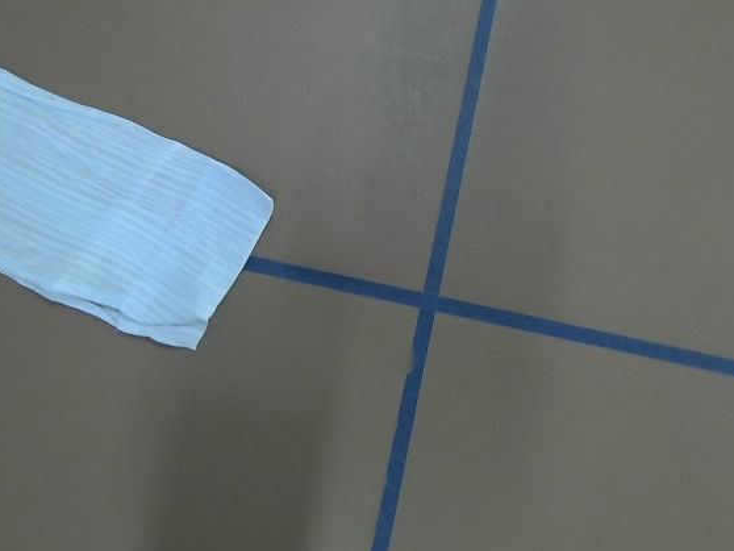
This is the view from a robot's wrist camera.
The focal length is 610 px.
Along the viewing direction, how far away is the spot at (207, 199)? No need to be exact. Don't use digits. three hundred ninety-two millimetres
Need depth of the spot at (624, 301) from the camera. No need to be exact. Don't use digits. three hundred eighty-five millimetres
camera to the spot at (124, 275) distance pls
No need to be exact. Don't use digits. three hundred seventy-nine millimetres
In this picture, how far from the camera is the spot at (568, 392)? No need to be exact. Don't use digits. three hundred seventy-five millimetres
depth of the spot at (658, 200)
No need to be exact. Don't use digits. three hundred ninety-seven millimetres
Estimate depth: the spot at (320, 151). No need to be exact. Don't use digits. three hundred ninety-nine millimetres
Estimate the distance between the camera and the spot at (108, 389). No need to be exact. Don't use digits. three hundred seventy millimetres
